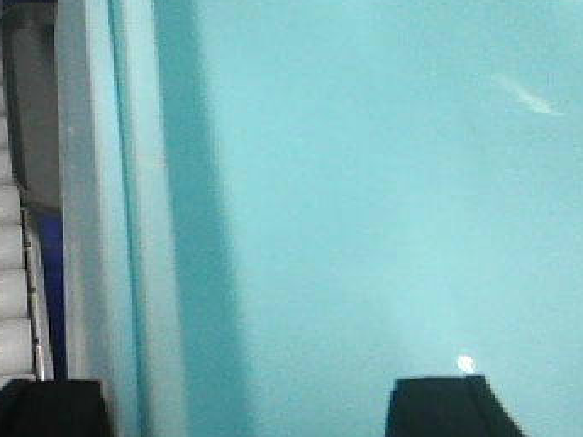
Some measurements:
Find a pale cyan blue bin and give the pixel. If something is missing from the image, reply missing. 465,154
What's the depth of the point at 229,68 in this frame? 23.2 centimetres
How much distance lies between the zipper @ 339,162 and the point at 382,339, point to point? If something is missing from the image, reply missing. missing
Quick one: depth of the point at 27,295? 44.5 centimetres
